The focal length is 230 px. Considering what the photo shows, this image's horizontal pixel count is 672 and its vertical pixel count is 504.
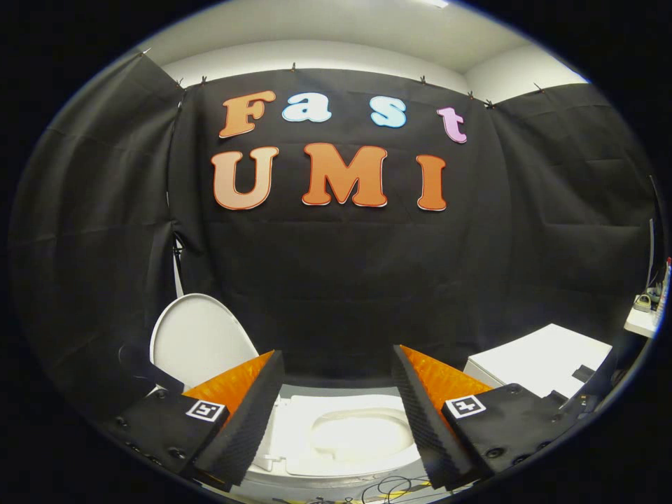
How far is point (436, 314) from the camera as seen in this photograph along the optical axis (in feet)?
4.06

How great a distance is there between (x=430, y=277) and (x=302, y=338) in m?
0.88

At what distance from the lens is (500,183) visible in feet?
3.62

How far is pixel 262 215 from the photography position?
1.10 metres

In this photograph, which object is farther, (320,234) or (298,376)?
(298,376)

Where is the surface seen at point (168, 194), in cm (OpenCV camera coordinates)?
(-92.0, -36.4, 94.1)

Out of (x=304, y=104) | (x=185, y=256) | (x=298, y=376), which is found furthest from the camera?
(x=298, y=376)

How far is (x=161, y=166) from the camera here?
0.81 m

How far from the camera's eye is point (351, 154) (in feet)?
3.41

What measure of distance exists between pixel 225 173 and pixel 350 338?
130.8cm

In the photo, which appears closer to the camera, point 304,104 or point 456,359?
point 304,104

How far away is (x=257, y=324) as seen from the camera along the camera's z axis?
4.252 feet

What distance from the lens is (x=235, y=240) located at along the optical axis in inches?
45.41

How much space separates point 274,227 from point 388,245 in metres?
0.60

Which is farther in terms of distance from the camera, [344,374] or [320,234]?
[344,374]

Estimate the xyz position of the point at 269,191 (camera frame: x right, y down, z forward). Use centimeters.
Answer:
(-33.7, -35.0, 106.5)

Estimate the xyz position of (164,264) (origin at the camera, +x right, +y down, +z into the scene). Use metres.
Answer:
(-0.978, 0.074, 1.003)

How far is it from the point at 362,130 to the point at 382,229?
623 millimetres

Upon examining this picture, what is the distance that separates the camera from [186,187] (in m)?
0.99

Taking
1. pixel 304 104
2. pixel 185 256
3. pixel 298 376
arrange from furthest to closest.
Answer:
pixel 298 376 → pixel 185 256 → pixel 304 104

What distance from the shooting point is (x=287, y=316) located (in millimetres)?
1272

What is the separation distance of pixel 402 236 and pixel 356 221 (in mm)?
257

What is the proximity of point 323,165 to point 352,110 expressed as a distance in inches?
16.57
